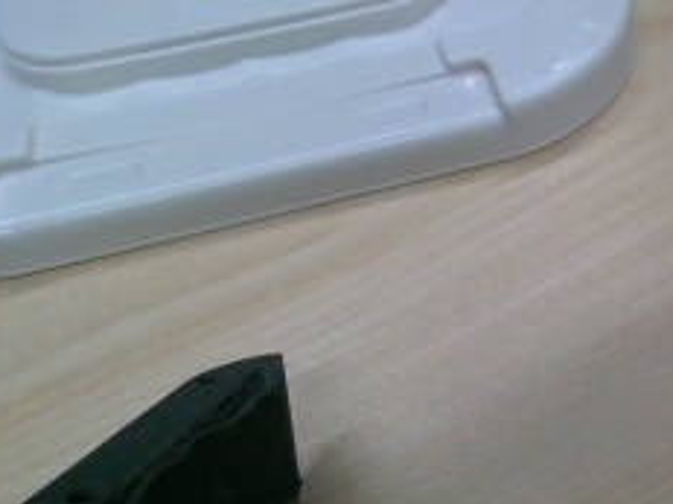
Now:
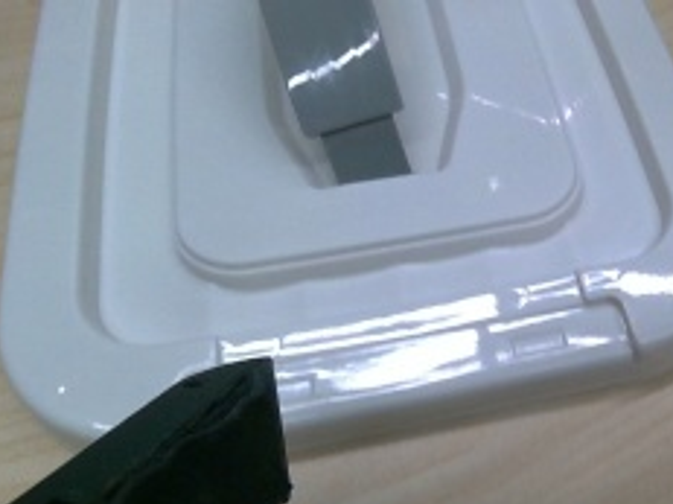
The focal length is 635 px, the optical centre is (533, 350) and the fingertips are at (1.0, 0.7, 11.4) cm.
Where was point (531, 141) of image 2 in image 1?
out of view
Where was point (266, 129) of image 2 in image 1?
out of view
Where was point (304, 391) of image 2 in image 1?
[129, 179]
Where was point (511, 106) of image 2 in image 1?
out of view
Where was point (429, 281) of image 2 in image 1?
[279, 73]
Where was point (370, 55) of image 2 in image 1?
out of view
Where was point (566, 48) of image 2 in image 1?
out of view
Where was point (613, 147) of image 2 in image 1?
out of view
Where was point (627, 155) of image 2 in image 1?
out of view
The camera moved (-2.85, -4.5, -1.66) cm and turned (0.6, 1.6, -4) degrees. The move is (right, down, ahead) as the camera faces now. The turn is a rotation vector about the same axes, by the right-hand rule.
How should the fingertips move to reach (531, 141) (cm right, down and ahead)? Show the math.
Match in image 1: out of view, so can't triangulate
Depth ~ 16.3 cm
Right of the camera = (x - centre x) * depth / focal length = (531 - 533) * 16.3 / 635 = -0.1 cm
Down from the camera = (y - centre y) * depth / focal length = (141 - 350) * 16.3 / 635 = -5.4 cm
Offset = (right, down, depth) - fingertips = (-0.1, -5.4, 16.3) - (1.0, 0.7, 11.4) = (-1.1, -6.1, 4.9) cm
Between the fingers? no
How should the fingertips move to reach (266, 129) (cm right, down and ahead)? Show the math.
Match in image 1: out of view, so can't triangulate
Depth ~ 16.2 cm
Right of the camera = (x - centre x) * depth / focal length = (266 - 533) * 16.2 / 635 = -6.8 cm
Down from the camera = (y - centre y) * depth / focal length = (129 - 350) * 16.2 / 635 = -5.6 cm
Offset = (right, down, depth) - fingertips = (-6.8, -5.6, 16.2) - (1.0, 0.7, 11.4) = (-7.8, -6.3, 4.8) cm
Between the fingers? no
